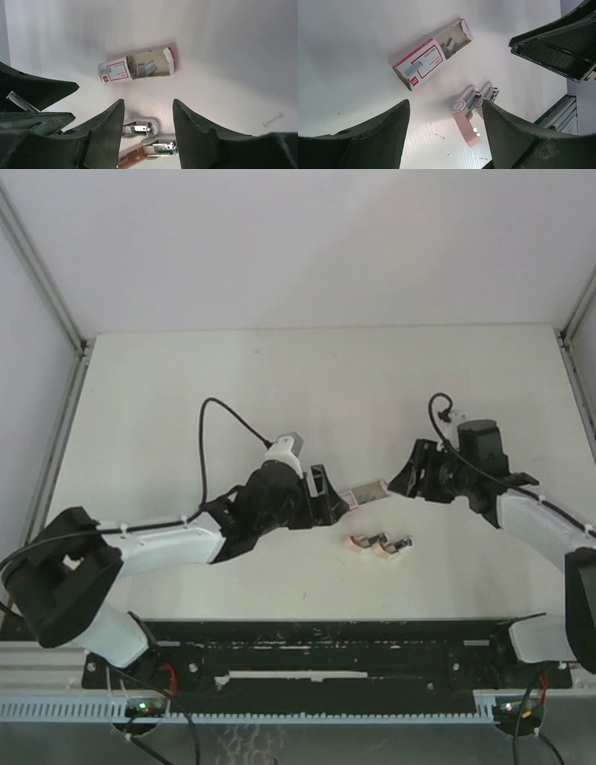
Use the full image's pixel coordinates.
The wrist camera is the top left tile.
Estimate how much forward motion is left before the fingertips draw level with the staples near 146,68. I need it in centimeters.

7.9 centimeters or so.

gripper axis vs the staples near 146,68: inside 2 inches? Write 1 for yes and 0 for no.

1

